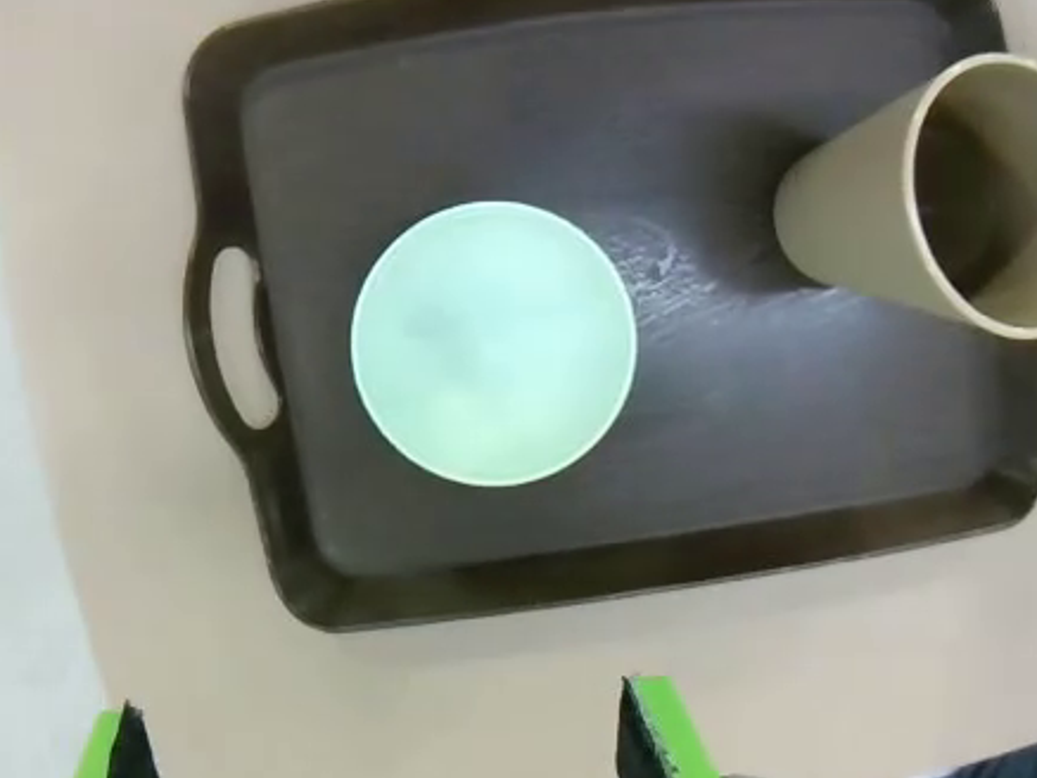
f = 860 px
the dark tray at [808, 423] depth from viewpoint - 393 millimetres
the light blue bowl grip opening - 114 millimetres
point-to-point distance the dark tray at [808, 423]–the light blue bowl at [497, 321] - 159 millimetres
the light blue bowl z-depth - 376 millimetres
